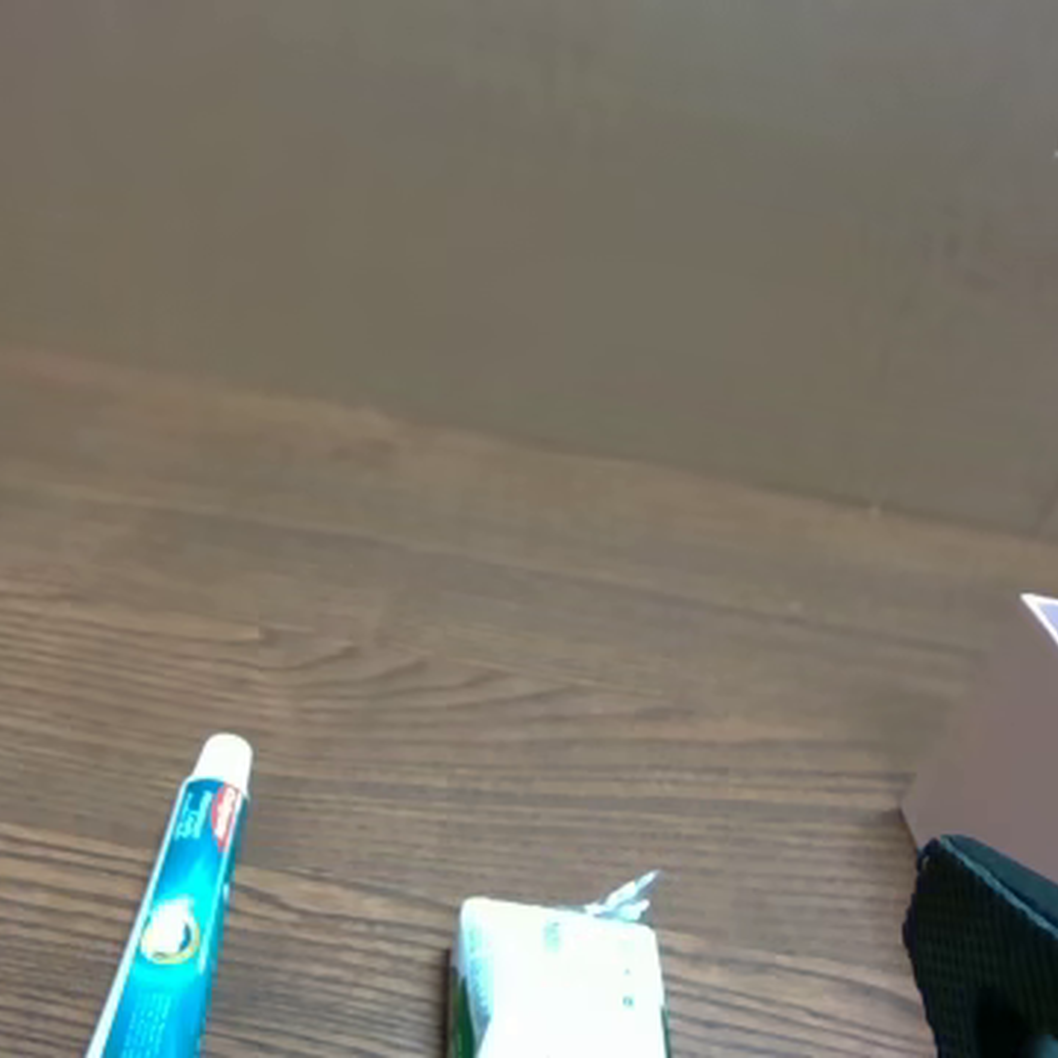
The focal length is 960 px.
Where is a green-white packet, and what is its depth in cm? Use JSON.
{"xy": [553, 994], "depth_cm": 24.5}
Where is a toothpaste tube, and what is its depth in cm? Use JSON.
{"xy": [163, 988], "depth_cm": 24.1}
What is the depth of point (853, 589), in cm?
52.9
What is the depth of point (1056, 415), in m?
0.592
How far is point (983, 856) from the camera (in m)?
0.086
